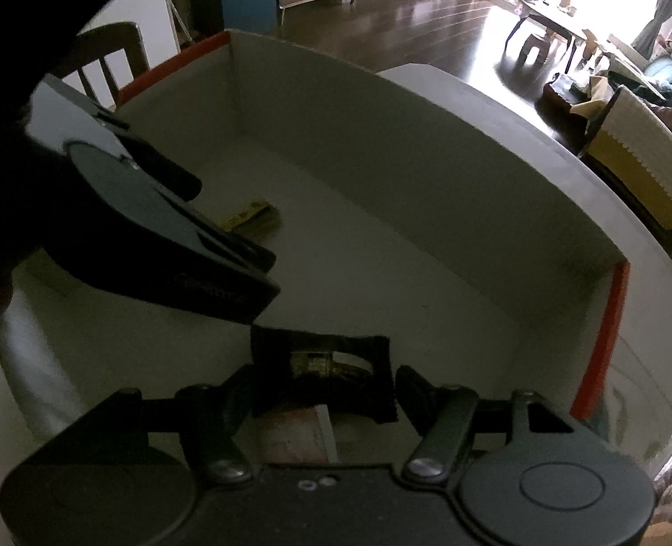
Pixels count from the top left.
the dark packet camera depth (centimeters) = 14.2
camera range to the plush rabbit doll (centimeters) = not in the image
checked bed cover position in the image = checked bed cover not found
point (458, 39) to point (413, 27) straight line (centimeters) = 36.6
